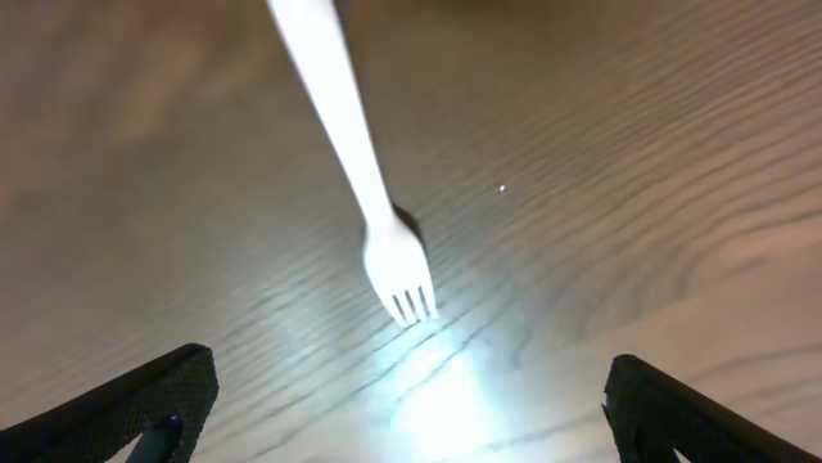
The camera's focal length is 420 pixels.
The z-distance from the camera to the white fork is 16.1 centimeters.
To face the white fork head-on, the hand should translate 4.0 centimeters left and 7.8 centimeters up.
